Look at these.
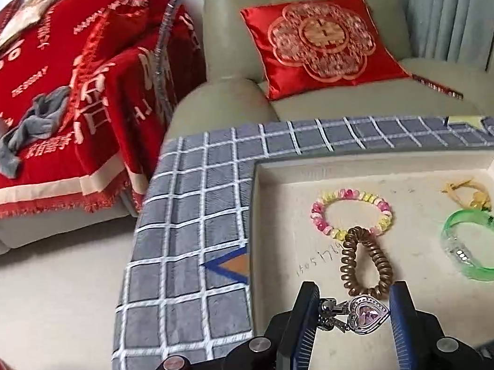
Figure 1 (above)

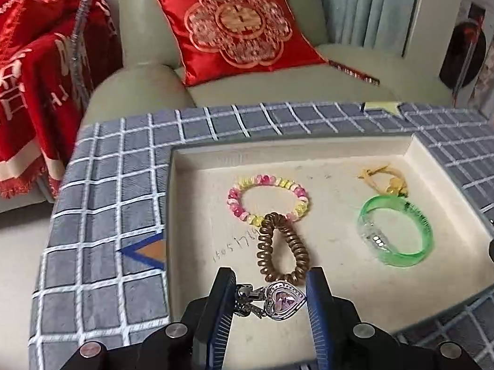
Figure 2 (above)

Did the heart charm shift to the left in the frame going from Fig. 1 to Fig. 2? yes
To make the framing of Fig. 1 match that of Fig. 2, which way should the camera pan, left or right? right
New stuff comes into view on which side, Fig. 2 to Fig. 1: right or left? left
